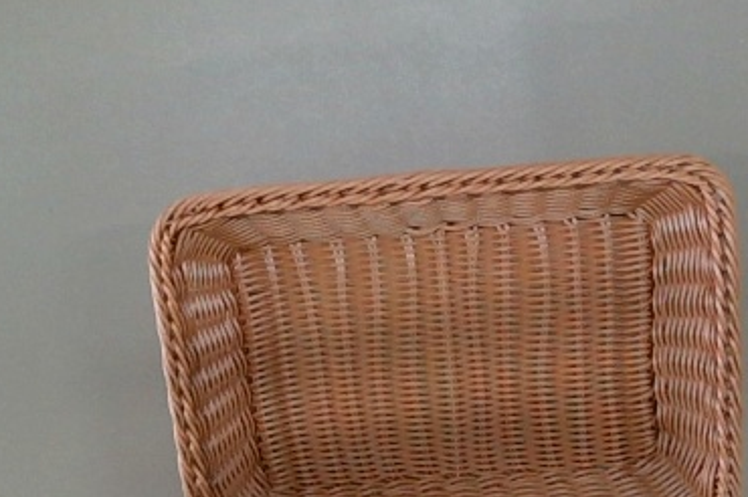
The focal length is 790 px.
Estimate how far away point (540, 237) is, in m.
0.509
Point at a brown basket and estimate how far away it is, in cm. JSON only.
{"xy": [431, 368], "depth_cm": 52.5}
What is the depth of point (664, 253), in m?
0.498
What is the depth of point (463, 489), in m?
0.531
